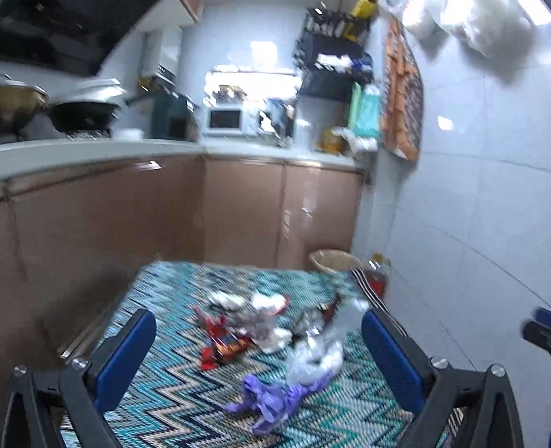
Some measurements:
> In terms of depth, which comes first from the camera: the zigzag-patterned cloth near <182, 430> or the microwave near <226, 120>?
the zigzag-patterned cloth
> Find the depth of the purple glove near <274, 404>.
22cm
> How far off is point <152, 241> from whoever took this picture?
75cm
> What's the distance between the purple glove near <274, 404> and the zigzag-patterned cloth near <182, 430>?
12cm
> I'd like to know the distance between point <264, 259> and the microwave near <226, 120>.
108cm
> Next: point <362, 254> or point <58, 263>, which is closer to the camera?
point <58, 263>
